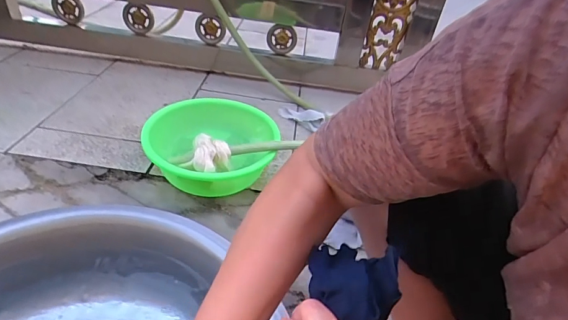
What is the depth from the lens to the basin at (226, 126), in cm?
79.5
